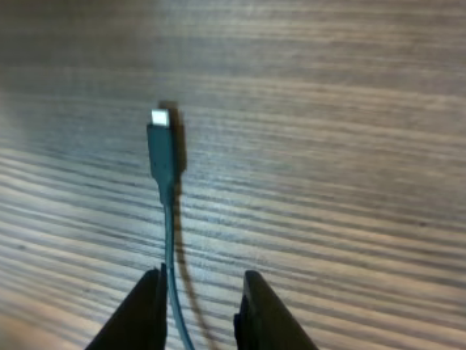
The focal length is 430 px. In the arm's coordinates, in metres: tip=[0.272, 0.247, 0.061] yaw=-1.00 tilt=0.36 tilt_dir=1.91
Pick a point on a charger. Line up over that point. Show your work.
Charger: at (165, 155)
Where the gripper would land: (272, 165)
Gap right in the picture: about -0.043 m
Gap up in the picture: about 0.000 m
Picture right, in the arm's axes = (cos(yaw), sin(yaw)) = (cos(-1.00), sin(-1.00)) = (0.540, -0.841)
Picture up, in the arm's axes = (-sin(yaw), cos(yaw)) = (0.841, 0.540)
Move = gap right * picture right + gap up * picture up = -0.043 * (0.540, -0.841) + 0.000 * (0.841, 0.540) = (-0.023, 0.036) m
New position = tip + move = (0.272, 0.247) + (-0.023, 0.036) = (0.249, 0.283) m
Distance to move = sqrt((-0.023)^2 + 0.036^2) = 0.043 m
Lined up before the move (within 0.02 m)? 0.043 >= 0.02, so no
